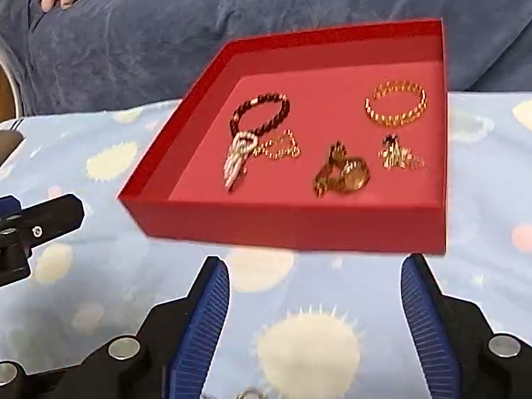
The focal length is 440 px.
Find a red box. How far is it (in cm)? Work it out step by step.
Pixel: (330, 117)
Opposite edges: (156, 136), (446, 136)
Apparent span = 446 - 156 = 290 px
True span ~ 24.9 cm
Depth = focal length * true span / apparent span = 440 * 24.9 / 290 = 37.8 cm
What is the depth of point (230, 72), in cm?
47.8
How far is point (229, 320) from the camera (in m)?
0.264
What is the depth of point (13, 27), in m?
1.049
